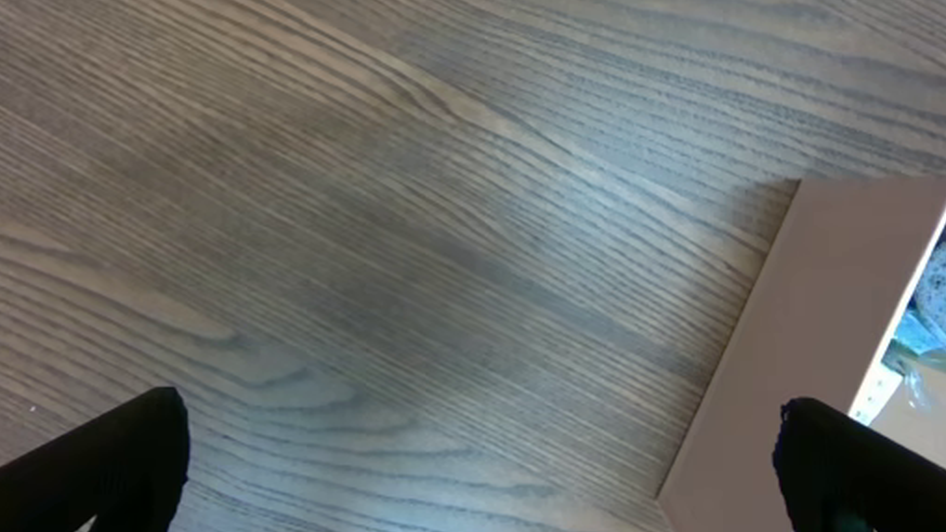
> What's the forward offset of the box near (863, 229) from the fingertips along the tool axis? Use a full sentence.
Along the tool axis, the box sits beyond the tool tip by 14.8 centimeters.
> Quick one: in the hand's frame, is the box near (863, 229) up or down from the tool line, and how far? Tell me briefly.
Go 4.5 centimeters down.
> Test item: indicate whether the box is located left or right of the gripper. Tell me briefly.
The box is positioned to the gripper's right.
